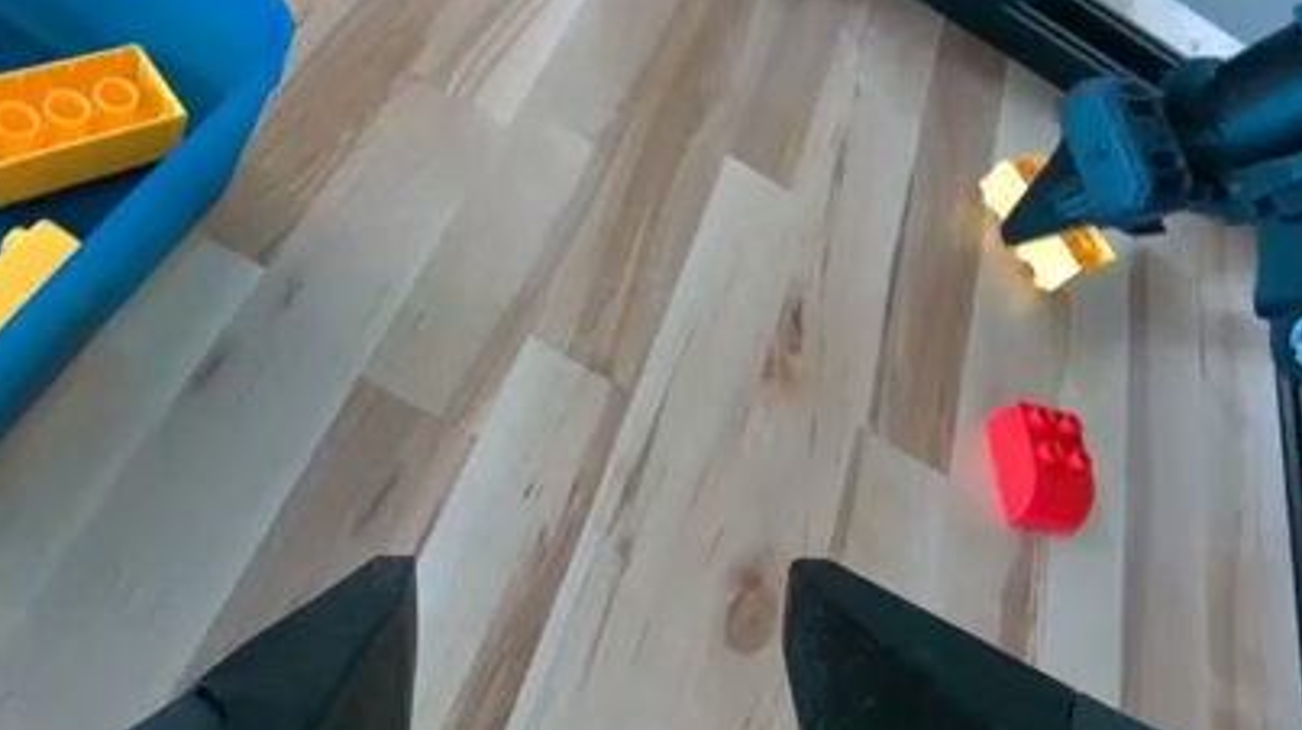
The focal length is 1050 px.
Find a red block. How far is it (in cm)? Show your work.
Pixel: (1038, 434)
Edges: (1029, 404), (1055, 530)
Apparent span = sqrt((1055 - 1029)^2 + (530 - 404)^2) = 129 px
Physical span: about 5.1 cm
Depth = focal length * physical span / apparent span = 1050 * 5.1 / 129 = 41.5 cm
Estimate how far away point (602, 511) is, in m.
0.35
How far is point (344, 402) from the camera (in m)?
0.33
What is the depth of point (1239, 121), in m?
0.40
